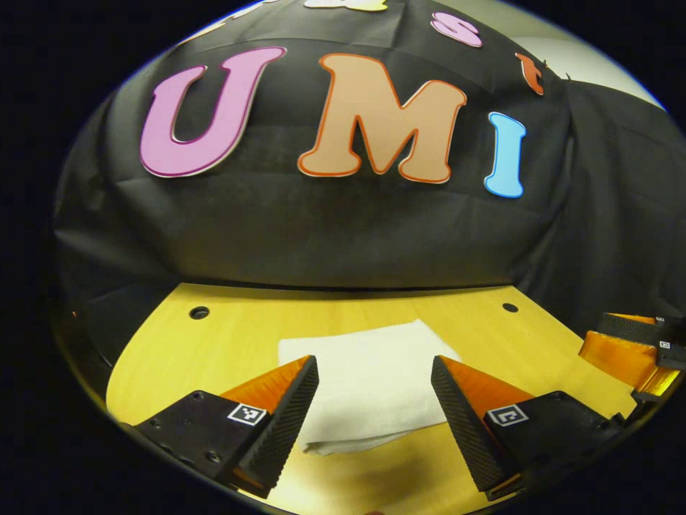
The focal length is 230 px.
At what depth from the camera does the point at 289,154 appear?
1.208 ft

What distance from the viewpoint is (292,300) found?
54.2cm

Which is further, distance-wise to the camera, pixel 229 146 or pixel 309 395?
pixel 229 146

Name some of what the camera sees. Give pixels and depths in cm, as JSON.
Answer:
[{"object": "trousers", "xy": [373, 379], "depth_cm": 32.3}]

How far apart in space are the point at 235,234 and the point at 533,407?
511mm

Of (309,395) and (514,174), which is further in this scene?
(514,174)

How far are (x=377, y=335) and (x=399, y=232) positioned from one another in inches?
10.01

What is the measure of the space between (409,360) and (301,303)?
291 mm

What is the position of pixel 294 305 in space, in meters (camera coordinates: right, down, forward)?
(-0.117, 0.128, 0.525)

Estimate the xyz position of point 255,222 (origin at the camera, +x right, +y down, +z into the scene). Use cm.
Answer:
(-17.7, -7.8, 43.1)

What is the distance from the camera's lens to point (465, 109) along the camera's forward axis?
0.35 meters

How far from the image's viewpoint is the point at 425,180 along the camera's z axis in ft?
1.41

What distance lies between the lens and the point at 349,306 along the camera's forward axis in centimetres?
53.2

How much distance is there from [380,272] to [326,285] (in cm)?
13.2

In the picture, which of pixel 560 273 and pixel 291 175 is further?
pixel 560 273

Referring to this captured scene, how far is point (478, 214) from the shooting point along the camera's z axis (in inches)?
18.93

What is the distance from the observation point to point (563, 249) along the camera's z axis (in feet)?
1.67

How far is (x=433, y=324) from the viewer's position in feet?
1.54
